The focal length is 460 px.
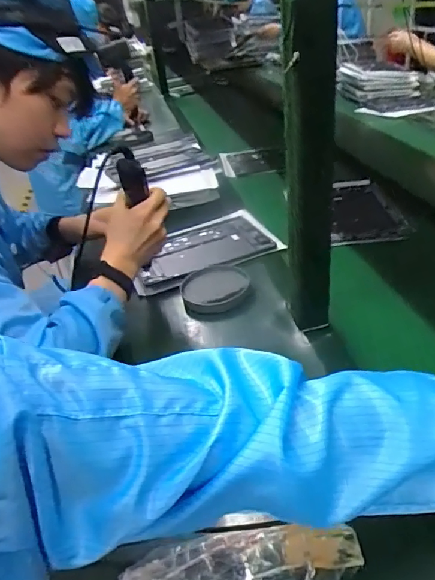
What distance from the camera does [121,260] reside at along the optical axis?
2.272 ft

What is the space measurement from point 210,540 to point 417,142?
5.008 feet

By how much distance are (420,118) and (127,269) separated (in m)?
1.40

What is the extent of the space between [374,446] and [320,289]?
39.5 cm

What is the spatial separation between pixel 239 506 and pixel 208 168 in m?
0.94

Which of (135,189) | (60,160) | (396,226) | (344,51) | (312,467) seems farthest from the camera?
(344,51)

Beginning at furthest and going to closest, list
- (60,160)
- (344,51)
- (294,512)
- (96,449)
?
1. (344,51)
2. (60,160)
3. (294,512)
4. (96,449)

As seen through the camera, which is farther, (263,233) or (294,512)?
(263,233)

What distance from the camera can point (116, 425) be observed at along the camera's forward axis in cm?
26.4

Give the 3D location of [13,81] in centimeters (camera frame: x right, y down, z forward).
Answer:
(-28.2, -28.8, 63.5)

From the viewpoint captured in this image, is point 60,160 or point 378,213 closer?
point 378,213

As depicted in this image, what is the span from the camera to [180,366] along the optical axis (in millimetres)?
340

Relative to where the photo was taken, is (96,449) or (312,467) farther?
(312,467)

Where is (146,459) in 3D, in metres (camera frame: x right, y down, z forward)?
(-0.041, 0.097, 0.264)

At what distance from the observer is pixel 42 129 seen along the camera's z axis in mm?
683

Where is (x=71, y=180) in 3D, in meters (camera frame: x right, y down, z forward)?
(-0.545, -0.407, 1.708)

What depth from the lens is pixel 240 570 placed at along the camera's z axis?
402 mm

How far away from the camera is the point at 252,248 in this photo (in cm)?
87.3

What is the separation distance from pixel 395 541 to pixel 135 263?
19.37 inches

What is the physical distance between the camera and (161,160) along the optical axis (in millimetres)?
1239

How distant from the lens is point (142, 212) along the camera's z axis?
690mm

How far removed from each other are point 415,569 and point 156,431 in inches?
10.86

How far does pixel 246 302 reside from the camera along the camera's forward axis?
730 mm
